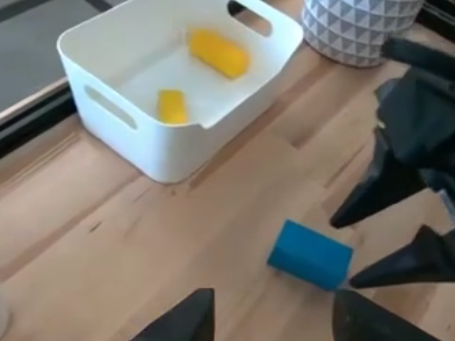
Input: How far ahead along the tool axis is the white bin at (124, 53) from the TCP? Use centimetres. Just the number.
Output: 37.4
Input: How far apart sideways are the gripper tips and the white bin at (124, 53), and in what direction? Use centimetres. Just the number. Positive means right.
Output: -12.7
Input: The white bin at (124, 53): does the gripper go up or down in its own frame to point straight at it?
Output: up
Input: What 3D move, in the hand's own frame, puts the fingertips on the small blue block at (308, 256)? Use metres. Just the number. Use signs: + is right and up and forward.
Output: [0.043, -0.079, 0.225]
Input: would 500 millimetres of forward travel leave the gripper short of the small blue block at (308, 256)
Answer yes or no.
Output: No
